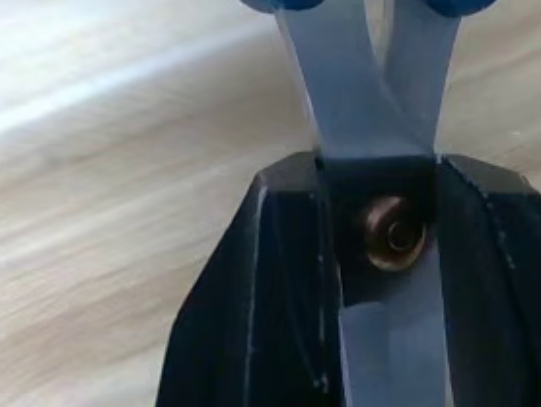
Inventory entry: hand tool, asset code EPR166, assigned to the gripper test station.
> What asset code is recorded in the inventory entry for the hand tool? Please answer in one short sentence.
The recorded asset code is EPR166.
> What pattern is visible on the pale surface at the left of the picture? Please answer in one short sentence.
The surface has a streaked, wood-grain pattern.
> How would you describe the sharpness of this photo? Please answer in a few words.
Soft and slightly blurry.
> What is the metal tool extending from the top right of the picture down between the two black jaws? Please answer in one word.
Scissors
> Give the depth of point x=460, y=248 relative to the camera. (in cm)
9.1
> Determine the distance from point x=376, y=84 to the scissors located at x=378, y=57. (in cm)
0.8
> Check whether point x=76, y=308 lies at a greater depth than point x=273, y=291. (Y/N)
Y
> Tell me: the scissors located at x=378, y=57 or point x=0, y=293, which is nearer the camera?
scissors located at x=378, y=57
